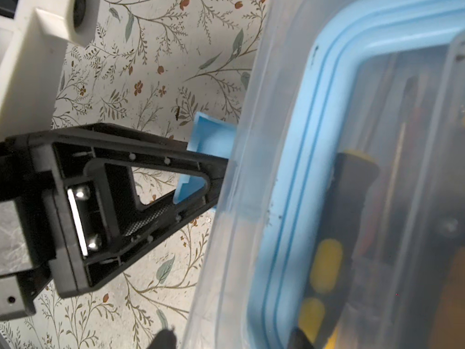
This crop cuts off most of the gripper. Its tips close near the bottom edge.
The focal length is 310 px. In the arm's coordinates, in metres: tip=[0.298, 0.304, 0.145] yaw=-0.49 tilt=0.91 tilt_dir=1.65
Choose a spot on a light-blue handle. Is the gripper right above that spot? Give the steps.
Light-blue handle: pixel (331, 44)
Where the gripper would land: (347, 298)
Gap right in the picture ≈ 0.038 m (as if seen from straight overhead; perspective puts the point's pixel left of the landing spot)
Gap up in the picture ≈ 0.086 m
Picture right, in the arm's axes = (cos(yaw), sin(yaw)) = (cos(-0.49), sin(-0.49)) = (0.882, -0.471)
Picture up, in the arm's axes = (-sin(yaw), cos(yaw)) = (0.471, 0.882)
Move = gap right · picture right + gap up · picture up = 0.038 · (0.882, -0.471) + 0.086 · (0.471, 0.882) = (0.074, 0.058) m
New position = tip + move = (0.298, 0.304) + (0.074, 0.058) = (0.372, 0.362) m
Distance to move = √(0.074² + 0.058²) = 0.094 m
Lined up (within 0.02 m)? 0.094 ≥ 0.02, so no
